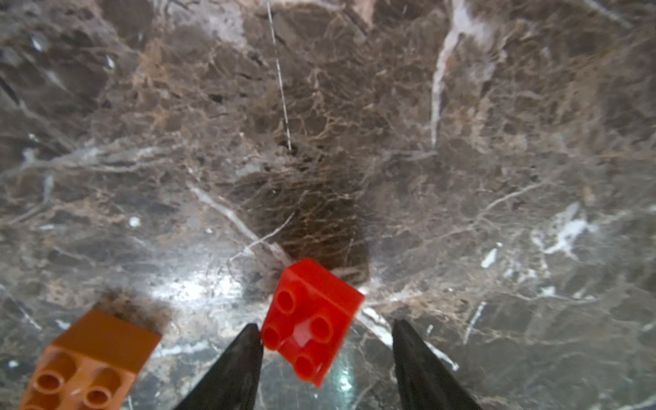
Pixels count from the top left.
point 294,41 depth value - 8.8 cm.
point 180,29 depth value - 8.3 cm.
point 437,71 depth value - 9.8 cm.
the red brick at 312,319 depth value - 8.6 cm.
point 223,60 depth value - 8.6 cm.
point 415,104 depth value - 10.0 cm.
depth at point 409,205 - 11.0 cm.
